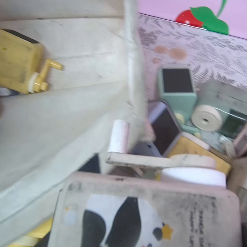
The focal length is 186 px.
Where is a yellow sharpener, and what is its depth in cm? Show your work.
Pixel: (16, 60)
Opposite edges: (12, 90), (31, 38)
Size in the image = √((31 - 12)² + (90 - 38)²) = 55 px
Physical size ≈ 8.6 cm
Depth = focal length × physical size / size in the image = 186 × 8.6 / 55 = 29.1 cm
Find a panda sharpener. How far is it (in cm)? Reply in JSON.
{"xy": [145, 236], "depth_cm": 6.5}
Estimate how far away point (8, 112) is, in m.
0.318
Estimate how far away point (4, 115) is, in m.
0.315
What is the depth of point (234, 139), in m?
0.303
